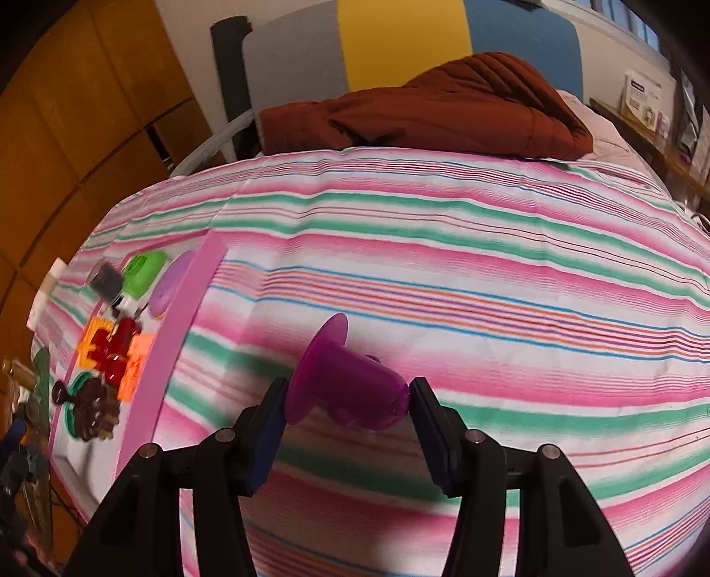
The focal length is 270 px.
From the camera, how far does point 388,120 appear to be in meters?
0.294

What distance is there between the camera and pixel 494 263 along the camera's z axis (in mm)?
189

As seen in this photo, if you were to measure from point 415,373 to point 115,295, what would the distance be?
32.6 cm

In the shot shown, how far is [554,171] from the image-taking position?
0.239 m

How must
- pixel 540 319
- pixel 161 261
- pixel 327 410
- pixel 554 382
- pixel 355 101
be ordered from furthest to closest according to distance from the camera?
pixel 355 101 > pixel 161 261 > pixel 540 319 > pixel 554 382 > pixel 327 410

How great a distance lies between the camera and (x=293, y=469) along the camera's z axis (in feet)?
0.438

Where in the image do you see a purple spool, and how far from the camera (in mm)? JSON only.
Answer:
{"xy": [346, 391], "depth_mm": 106}

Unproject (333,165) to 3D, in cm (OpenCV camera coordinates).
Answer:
(-2.0, -18.0, 30.6)

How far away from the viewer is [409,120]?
0.917ft

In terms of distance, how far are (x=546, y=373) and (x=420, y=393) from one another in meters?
0.103

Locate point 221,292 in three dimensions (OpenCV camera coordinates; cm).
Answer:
(-11.3, -1.6, 22.3)

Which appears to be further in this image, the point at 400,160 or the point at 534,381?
the point at 400,160

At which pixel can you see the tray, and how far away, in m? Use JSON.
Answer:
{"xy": [178, 320], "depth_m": 0.193}

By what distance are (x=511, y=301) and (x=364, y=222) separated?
14.0 centimetres

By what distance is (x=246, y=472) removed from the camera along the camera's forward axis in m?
0.063

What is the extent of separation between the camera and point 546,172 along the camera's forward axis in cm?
24.0

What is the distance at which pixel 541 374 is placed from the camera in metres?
0.138

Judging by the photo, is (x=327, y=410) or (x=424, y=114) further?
(x=424, y=114)

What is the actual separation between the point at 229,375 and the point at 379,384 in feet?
0.416
